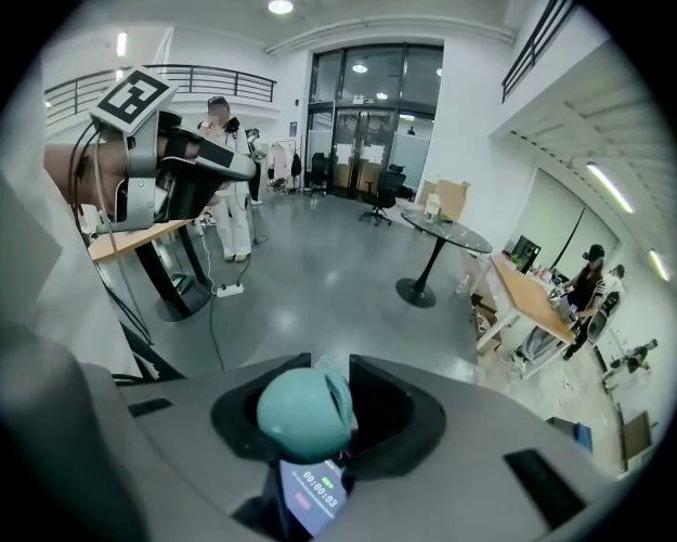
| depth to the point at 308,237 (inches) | 90.2 |
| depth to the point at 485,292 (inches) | 82.8 |
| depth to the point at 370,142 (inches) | 140.4 |
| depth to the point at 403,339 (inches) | 45.9 |
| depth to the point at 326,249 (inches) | 82.0 |
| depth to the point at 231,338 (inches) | 38.4 |
